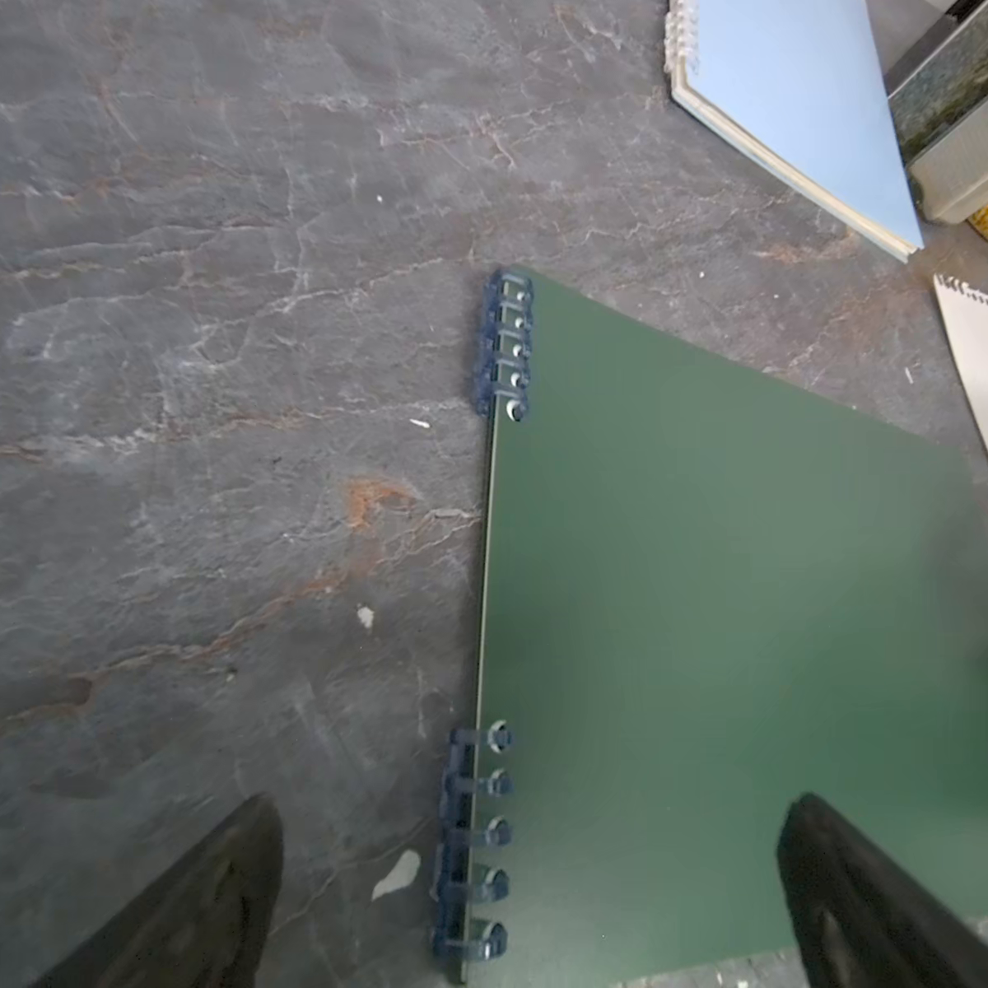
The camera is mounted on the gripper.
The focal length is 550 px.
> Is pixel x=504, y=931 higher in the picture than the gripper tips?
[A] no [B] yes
[A]
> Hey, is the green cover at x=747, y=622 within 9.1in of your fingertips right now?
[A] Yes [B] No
[A]
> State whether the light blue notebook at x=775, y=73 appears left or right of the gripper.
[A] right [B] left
[A]
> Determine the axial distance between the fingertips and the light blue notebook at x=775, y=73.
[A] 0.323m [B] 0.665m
[A]
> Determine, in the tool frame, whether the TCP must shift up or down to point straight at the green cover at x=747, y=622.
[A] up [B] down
[B]
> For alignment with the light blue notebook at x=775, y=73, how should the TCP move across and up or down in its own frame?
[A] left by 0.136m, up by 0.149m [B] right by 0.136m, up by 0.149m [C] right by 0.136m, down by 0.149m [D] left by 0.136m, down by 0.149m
[B]
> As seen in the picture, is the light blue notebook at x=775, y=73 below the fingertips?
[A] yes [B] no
[B]
